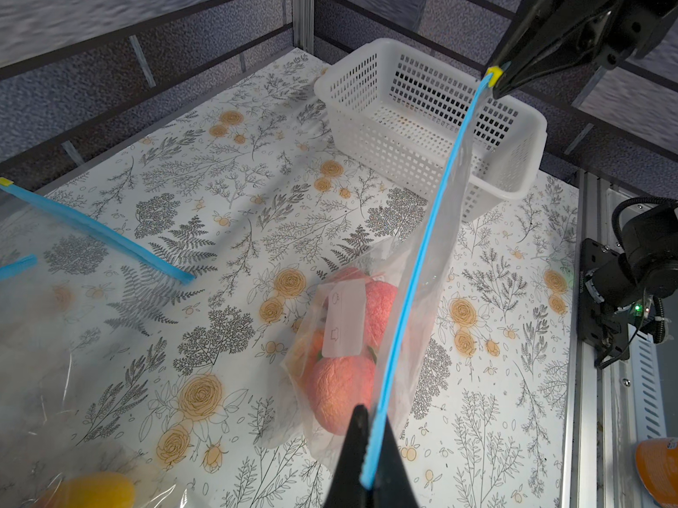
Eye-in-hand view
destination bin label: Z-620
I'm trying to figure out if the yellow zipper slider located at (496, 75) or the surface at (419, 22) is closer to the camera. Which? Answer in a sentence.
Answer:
The yellow zipper slider located at (496, 75) is the nearer one.
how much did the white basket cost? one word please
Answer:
unknown
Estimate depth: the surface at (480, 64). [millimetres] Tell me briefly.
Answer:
Estimated at 579 mm.
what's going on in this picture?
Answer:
black robot grippers are at a clear zip bag with a blue seal and reddish round fruit-like items inside, on a flower-patterned surface with a white basket behind it.
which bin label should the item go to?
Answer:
it should go to bin Z-620.
